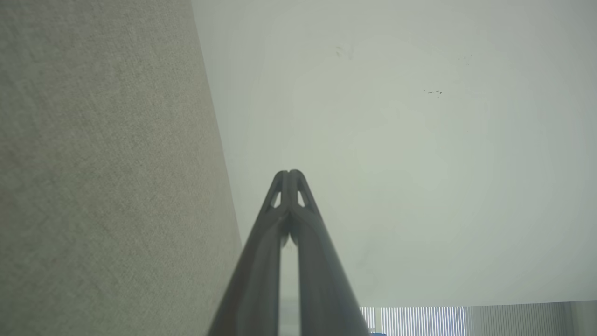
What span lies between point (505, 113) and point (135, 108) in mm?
814

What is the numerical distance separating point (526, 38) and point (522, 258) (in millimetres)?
804

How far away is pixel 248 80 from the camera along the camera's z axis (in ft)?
1.84

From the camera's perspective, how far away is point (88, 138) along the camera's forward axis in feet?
0.49

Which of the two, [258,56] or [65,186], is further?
[258,56]

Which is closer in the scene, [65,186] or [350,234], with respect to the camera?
[65,186]

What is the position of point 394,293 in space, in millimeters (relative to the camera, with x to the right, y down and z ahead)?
(448, 607, 1019)

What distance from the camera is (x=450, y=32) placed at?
0.50 metres

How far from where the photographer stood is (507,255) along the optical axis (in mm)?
822

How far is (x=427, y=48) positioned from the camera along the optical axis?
20.40 inches

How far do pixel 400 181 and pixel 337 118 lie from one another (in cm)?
31.0

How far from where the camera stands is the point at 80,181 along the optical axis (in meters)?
0.14

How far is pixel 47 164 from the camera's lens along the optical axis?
0.12 meters

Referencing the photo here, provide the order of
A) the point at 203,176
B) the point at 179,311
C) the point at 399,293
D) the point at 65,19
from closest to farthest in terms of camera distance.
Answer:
1. the point at 65,19
2. the point at 179,311
3. the point at 203,176
4. the point at 399,293

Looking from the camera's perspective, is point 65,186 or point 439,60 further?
point 439,60

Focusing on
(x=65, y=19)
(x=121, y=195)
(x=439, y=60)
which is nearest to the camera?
(x=65, y=19)

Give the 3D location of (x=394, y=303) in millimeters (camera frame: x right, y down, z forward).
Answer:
(460, 671, 1043)

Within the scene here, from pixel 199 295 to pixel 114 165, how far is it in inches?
9.08

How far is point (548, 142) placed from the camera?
0.61 metres

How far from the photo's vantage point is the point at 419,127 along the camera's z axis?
24.63 inches

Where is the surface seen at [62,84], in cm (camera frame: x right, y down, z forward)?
(-14.1, -4.6, 13.0)

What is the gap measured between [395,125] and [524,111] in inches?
13.75

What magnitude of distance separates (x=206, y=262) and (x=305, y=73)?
450 mm
